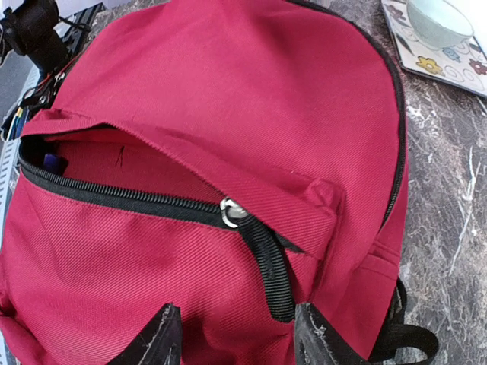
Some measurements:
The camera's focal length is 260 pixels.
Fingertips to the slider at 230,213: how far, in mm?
41
